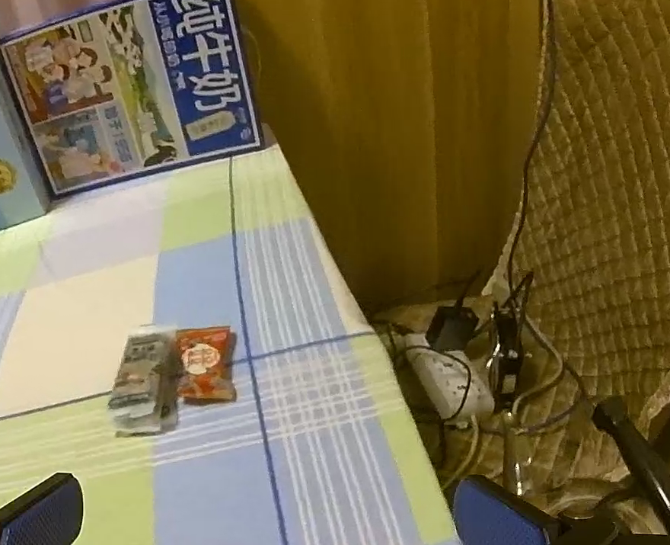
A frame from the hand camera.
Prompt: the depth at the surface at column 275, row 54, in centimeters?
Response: 73.6 centimeters

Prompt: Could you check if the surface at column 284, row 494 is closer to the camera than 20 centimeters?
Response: No

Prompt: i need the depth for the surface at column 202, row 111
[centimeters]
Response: 65.5 centimeters

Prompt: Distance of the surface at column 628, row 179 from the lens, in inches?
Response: 25.1 inches

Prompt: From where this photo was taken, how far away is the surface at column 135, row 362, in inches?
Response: 15.2 inches

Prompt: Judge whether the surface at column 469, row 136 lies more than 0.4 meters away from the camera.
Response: Yes

